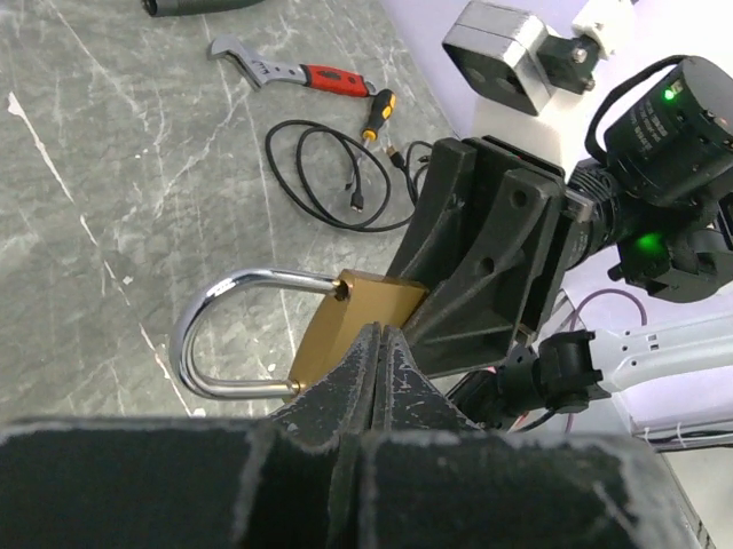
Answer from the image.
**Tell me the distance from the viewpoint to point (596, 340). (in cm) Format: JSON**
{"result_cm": 53.9}

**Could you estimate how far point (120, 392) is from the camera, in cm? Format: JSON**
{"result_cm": 38.2}

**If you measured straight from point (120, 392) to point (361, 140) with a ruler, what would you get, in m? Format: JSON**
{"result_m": 0.433}

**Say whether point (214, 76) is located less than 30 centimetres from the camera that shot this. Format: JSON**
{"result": false}

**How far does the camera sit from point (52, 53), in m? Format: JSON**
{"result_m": 0.452}

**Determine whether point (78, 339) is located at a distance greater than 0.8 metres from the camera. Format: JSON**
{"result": false}

